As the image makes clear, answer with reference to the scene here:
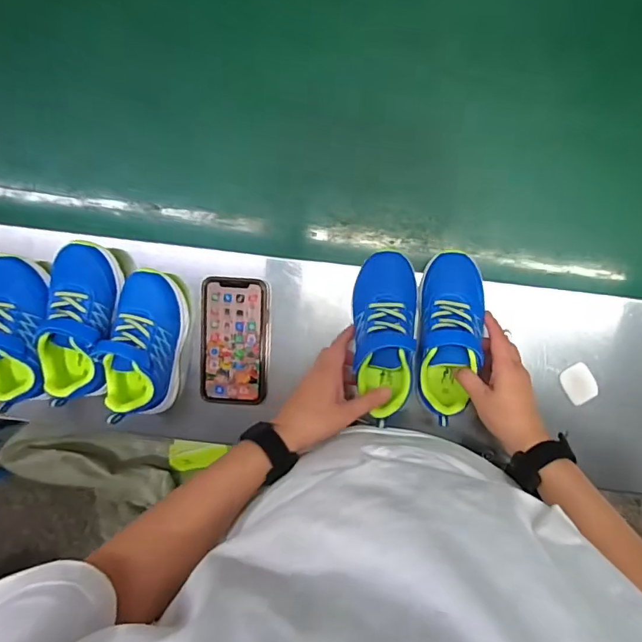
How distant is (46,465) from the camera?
1.019 meters

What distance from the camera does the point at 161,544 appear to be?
372 mm

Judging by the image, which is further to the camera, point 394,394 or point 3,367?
point 3,367

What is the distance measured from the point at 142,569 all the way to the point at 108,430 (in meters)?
0.829

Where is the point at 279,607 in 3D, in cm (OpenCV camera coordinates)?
(-1.8, 13.9, 22.4)

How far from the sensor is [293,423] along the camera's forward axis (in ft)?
1.516

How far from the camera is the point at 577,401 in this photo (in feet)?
1.733

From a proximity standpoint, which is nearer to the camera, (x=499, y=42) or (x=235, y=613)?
(x=235, y=613)

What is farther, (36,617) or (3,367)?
(3,367)

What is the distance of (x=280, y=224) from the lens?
0.602 meters

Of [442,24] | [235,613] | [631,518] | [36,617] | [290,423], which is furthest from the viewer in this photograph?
[631,518]

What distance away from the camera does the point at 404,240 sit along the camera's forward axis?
57.5 cm

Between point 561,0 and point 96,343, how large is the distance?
0.655 metres

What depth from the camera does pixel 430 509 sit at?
0.275 m

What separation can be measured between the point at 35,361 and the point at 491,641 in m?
0.567

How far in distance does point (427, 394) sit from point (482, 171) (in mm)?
287

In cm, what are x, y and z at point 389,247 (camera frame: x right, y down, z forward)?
(9.1, -9.1, 58.3)

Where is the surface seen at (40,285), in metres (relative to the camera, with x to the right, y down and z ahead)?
(-0.317, -0.038, 0.600)

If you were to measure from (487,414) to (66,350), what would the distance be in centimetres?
48.9

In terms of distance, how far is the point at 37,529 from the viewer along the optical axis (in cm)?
154.3

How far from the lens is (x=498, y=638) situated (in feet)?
0.619

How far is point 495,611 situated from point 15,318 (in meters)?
0.583

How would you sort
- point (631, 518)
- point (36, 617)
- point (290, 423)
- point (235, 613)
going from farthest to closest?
point (631, 518) → point (290, 423) → point (36, 617) → point (235, 613)
